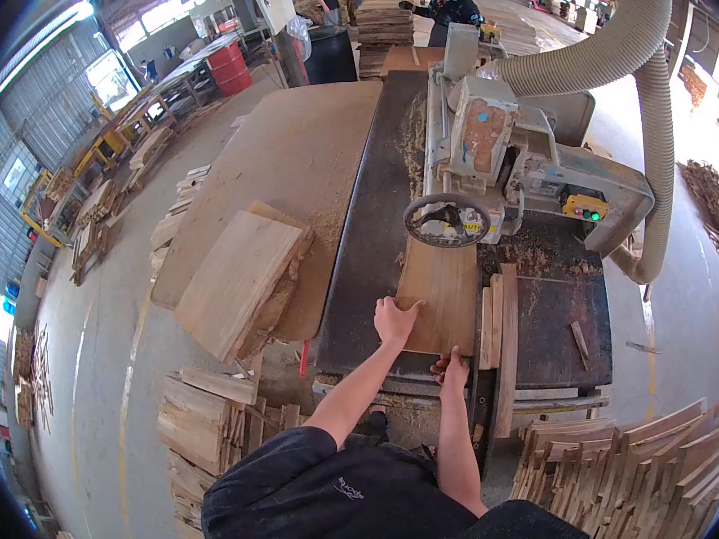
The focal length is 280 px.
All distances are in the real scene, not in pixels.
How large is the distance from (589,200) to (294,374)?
1600 millimetres

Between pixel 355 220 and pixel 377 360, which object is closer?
pixel 377 360

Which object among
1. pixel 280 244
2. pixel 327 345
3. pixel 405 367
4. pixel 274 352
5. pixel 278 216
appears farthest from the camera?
pixel 274 352

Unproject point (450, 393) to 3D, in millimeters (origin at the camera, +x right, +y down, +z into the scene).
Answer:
(195, 270, 533)

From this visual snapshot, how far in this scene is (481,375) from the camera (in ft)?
1.913

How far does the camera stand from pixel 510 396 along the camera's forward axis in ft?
1.834

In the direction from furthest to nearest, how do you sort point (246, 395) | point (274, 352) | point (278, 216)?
point (274, 352) → point (246, 395) → point (278, 216)

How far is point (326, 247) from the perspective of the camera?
2.868 feet

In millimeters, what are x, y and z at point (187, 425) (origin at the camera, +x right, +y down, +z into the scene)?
(-907, 804, 1056)

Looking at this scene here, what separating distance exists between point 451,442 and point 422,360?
239 millimetres

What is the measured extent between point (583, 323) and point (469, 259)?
16.64 inches

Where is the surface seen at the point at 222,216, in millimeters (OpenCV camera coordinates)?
(-565, -216, 1023)

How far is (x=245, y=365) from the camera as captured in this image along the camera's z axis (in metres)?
1.478

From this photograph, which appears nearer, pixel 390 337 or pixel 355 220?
pixel 390 337

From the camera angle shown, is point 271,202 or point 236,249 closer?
point 236,249

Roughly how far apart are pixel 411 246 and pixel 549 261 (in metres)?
0.458

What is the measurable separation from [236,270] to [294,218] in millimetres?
270

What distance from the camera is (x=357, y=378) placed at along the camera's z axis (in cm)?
48.9

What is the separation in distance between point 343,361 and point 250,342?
0.902ft

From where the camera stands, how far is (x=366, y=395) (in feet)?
1.540

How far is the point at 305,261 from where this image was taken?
2.819 feet

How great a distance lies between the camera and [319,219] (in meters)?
0.934

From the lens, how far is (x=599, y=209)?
0.579 metres
